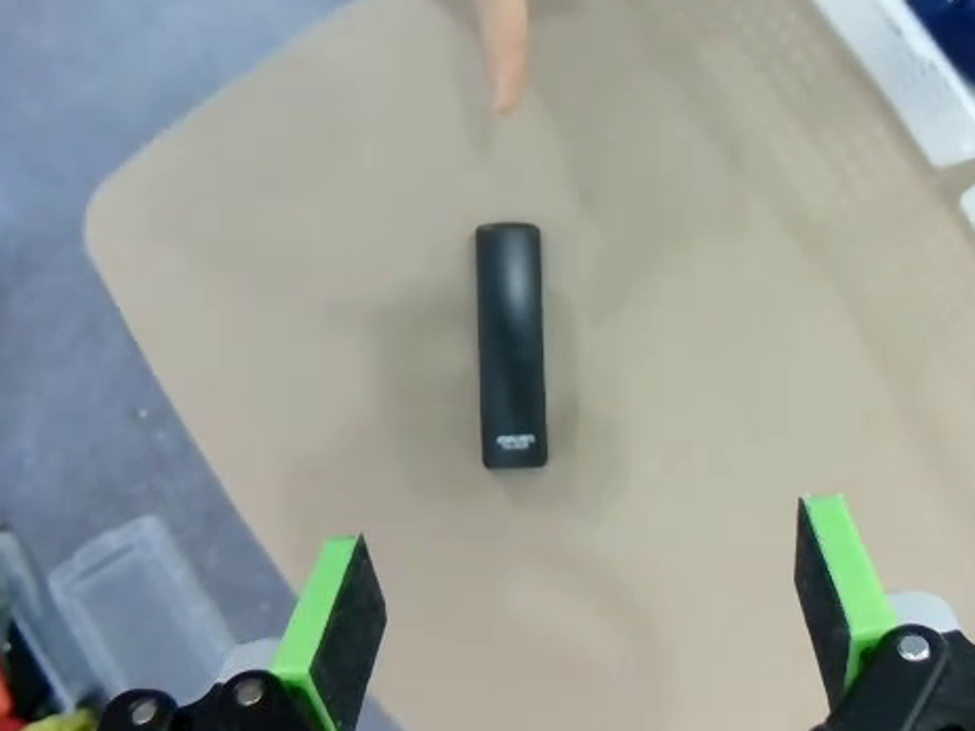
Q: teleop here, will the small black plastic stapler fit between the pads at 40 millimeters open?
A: yes
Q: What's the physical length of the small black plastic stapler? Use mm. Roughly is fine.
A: About 110 millimeters.
